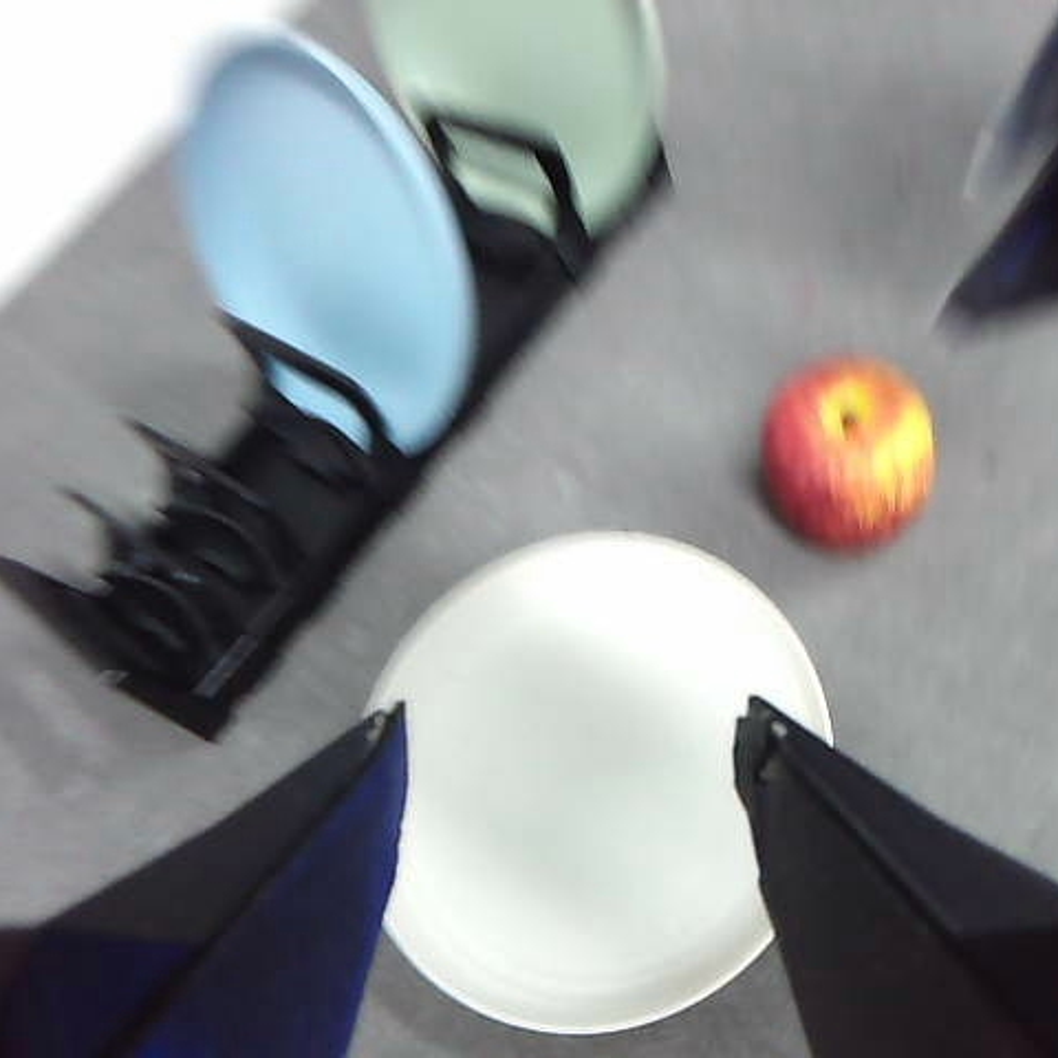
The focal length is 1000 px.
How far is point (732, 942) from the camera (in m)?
0.371
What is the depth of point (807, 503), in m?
0.418
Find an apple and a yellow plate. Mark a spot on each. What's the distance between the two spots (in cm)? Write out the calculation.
Apple: pixel (849, 450), depth ≈ 40.1 cm
Yellow plate: pixel (594, 816), depth ≈ 41.6 cm
Offset in the image plane ≈ 18.2 cm
Depth offset = 41.6 - 40.1 = 1.5 cm
Distance = sqrt(offset in the image plane^2 + depth offset^2) = sqrt(18.2^2 + 1.5^2) = 18.3 cm
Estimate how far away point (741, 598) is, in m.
0.431
